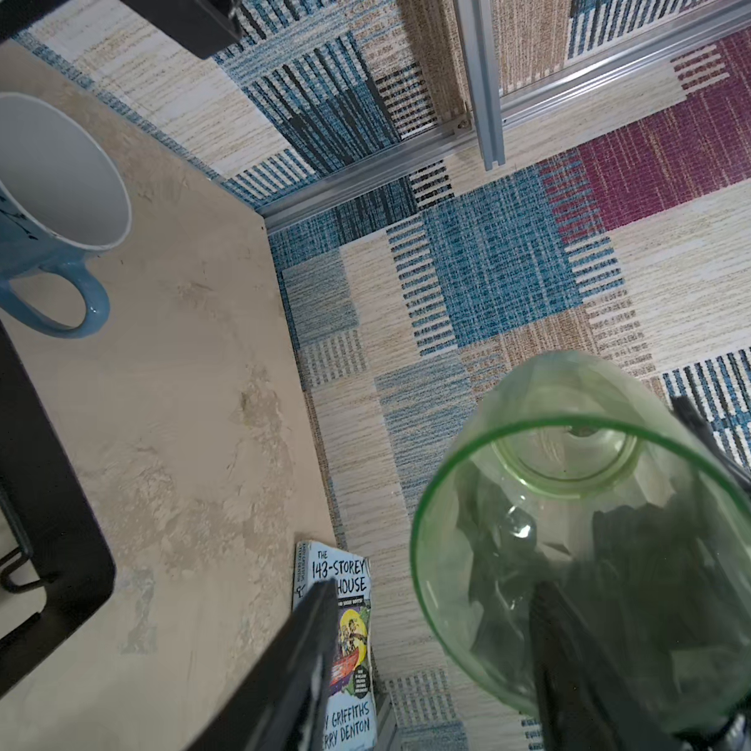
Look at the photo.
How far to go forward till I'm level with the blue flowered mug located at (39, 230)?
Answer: about 15.8 cm
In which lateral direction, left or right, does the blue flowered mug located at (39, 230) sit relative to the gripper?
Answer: left
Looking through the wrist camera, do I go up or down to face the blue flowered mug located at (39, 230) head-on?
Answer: up
